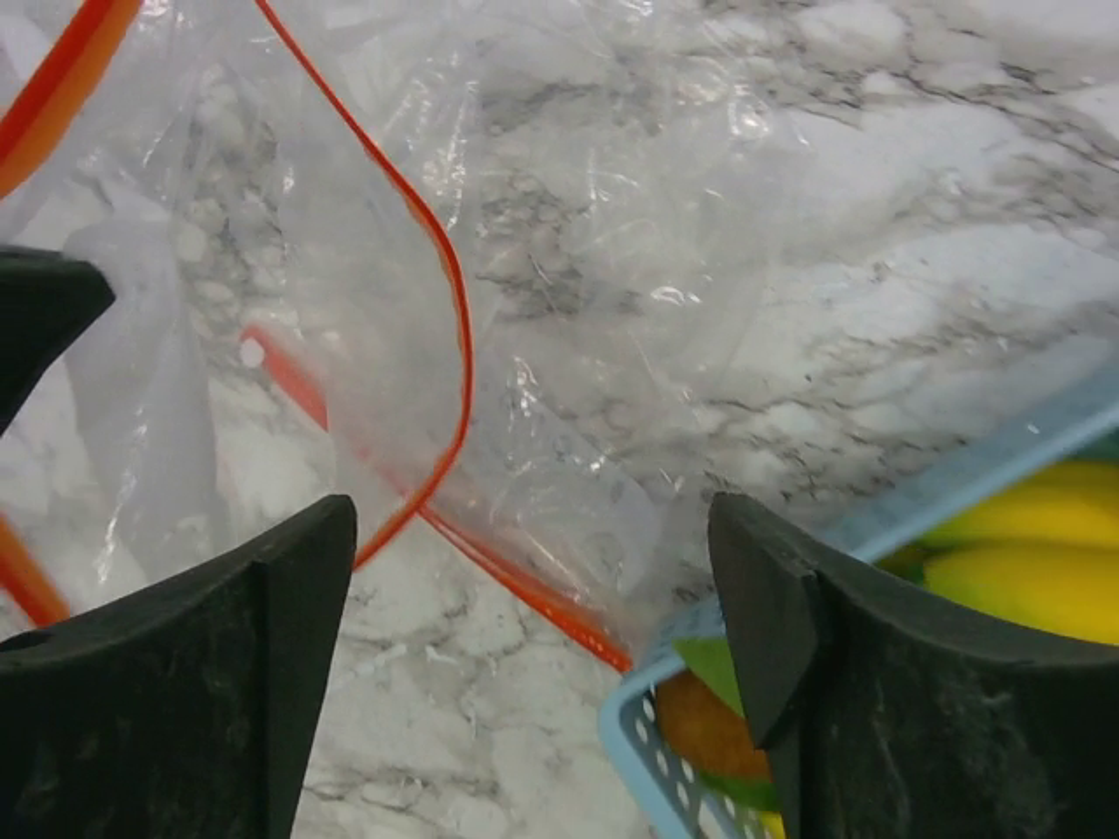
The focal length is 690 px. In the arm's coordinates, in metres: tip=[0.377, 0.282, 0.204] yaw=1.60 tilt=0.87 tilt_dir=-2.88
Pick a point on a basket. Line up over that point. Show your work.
Basket: pixel (1077, 420)
Where the gripper would land: (644, 444)
Gap right in the image ≈ 0.152 m
Gap up in the image ≈ 0.016 m
Image right, in the arm's axes = (cos(yaw), sin(yaw)) = (cos(1.60), sin(1.60)) = (-0.029, 1.000)
Image up, in the arm's axes = (-sin(yaw), cos(yaw)) = (-1.000, -0.029)
Move = gap right × image right + gap up × image up = 0.152 × (-0.029, 1.000) + 0.016 × (-1.000, -0.029) = (-0.020, 0.152) m
New position = tip + move = (0.377, 0.282) + (-0.020, 0.152) = (0.357, 0.434) m
Length of the move = √((-0.020)² + 0.152²) = 0.153 m
Lined up before moving (within 0.02 m)? 0.153 ≥ 0.02, so no
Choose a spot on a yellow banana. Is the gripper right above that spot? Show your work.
Yellow banana: pixel (1058, 589)
Where the gripper would land: (644, 444)
Gap right in the image ≈ 0.138 m
Gap up in the image ≈ -0.035 m
Image right, in the arm's axes = (cos(yaw), sin(yaw)) = (cos(1.60), sin(1.60)) = (-0.029, 1.000)
Image up, in the arm's axes = (-sin(yaw), cos(yaw)) = (-1.000, -0.029)
Move = gap right × image right + gap up × image up = 0.138 × (-0.029, 1.000) + (-0.035) × (-1.000, -0.029) = (0.031, 0.139) m
New position = tip + move = (0.377, 0.282) + (0.031, 0.139) = (0.408, 0.421) m
Length of the move = √(0.031² + 0.139²) = 0.142 m
Lined up (within 0.02 m)? 0.142 ≥ 0.02, so no
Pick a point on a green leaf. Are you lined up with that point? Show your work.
Green leaf: pixel (705, 656)
Where the gripper would land: (644, 444)
Gap right in the image ≈ 0.033 m
Gap up in the image ≈ -0.067 m
Image right, in the arm's axes = (cos(yaw), sin(yaw)) = (cos(1.60), sin(1.60)) = (-0.029, 1.000)
Image up, in the arm's axes = (-sin(yaw), cos(yaw)) = (-1.000, -0.029)
Move = gap right × image right + gap up × image up = 0.033 × (-0.029, 1.000) + (-0.067) × (-1.000, -0.029) = (0.066, 0.035) m
New position = tip + move = (0.377, 0.282) + (0.066, 0.035) = (0.443, 0.317) m
Length of the move = √(0.066² + 0.035²) = 0.075 m
Lined up (within 0.02 m)? 0.075 ≥ 0.02, so no
